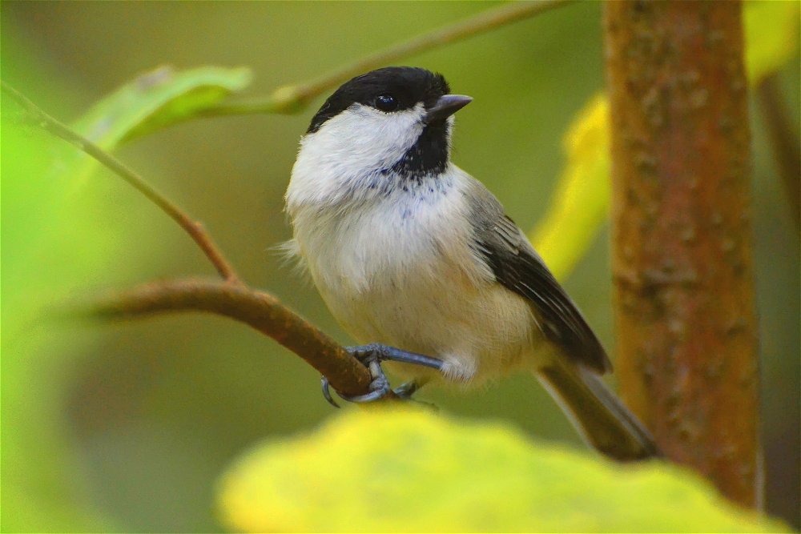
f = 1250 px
- Can I get the width of the small songbird near (436, 258)? (in cm) Answer in a sentence.
- It's about 4.6 cm across.
- what depth is the small songbird near (436, 258) at
(in cm) Tell me briefly.
- 21.6 cm, roughly.
